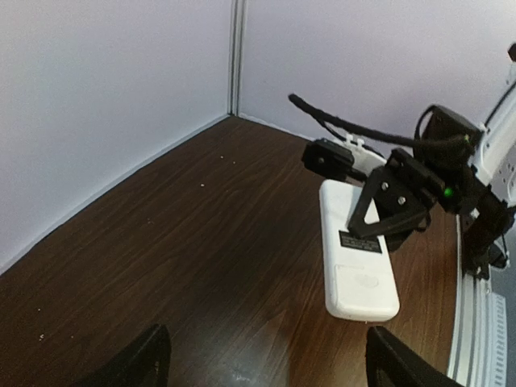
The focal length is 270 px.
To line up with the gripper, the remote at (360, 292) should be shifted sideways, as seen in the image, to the left.
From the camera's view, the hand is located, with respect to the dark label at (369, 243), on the left.
